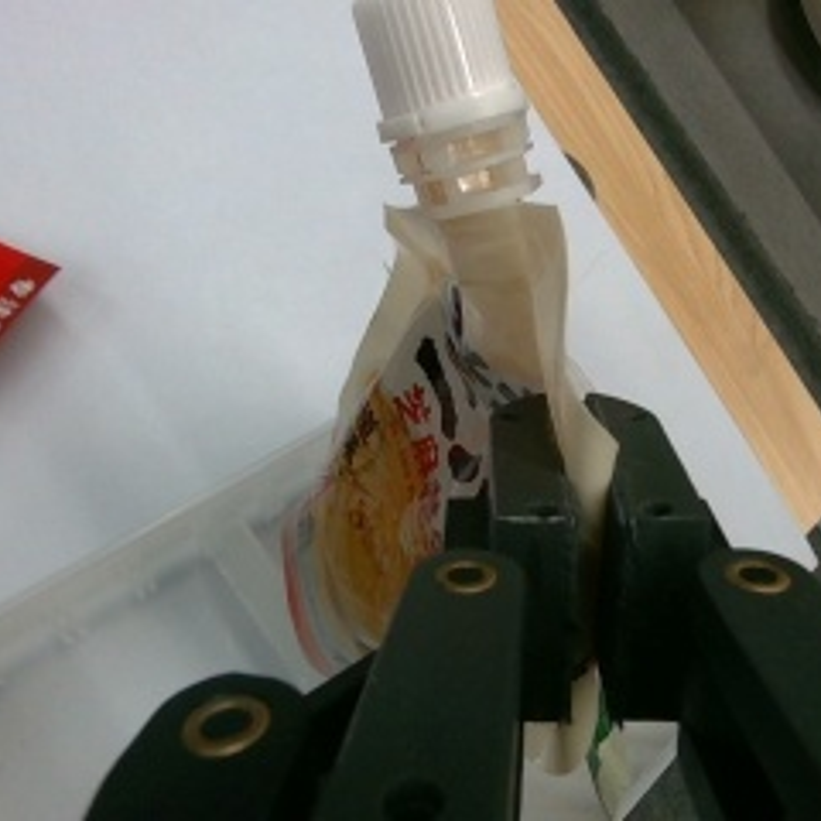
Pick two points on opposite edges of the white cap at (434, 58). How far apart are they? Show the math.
Physical size ≈ 1.6 cm
Edge pixels: (370, 73), (500, 43)
Size in the image = sqrt((500 - 370)^2 + (73 - 43)^2) = 133 px
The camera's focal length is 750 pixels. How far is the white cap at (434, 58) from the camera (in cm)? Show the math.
Distance from the camera = focal length * physical size / size in the image = 750 * 1.6 / 133 = 9.0 cm
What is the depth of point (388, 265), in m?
0.338
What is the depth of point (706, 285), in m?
0.456
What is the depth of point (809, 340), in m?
1.402
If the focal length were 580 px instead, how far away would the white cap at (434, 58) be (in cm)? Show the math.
Distance from the camera = focal length * physical size / size in the image = 580 * 1.6 / 133 = 7.0 cm
